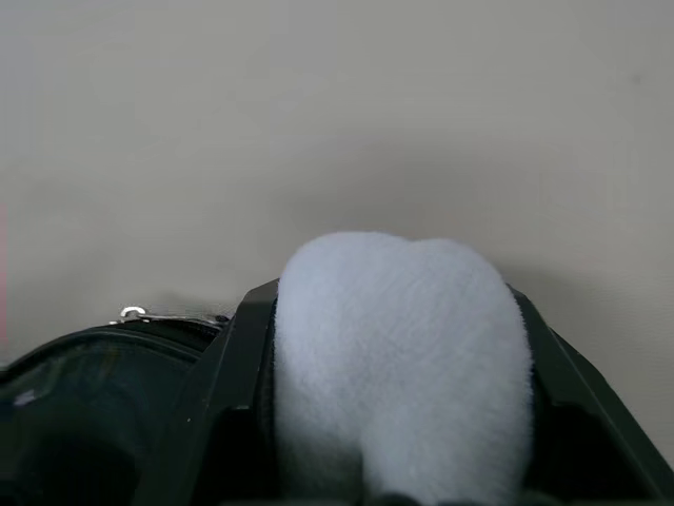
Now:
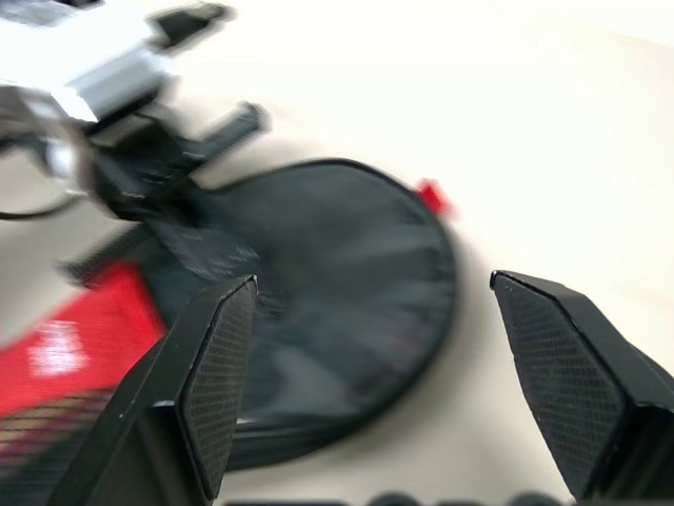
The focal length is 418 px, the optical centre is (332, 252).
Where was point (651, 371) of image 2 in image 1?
on the gripper
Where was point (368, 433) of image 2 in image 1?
out of view
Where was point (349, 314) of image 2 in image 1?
out of view
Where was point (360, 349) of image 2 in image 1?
out of view
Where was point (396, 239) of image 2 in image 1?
out of view
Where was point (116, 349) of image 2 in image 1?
out of view
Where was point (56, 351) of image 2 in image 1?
out of view
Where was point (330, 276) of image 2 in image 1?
out of view
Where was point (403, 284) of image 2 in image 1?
out of view
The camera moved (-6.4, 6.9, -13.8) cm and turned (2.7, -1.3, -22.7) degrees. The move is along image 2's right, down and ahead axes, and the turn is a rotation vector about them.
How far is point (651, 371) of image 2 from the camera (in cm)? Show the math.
In image 1: it moves with the camera, so can't triangulate
Estimated depth: about 6.2 cm
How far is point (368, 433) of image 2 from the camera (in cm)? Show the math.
In image 1: out of view, so can't triangulate
Estimated depth: about 17.3 cm
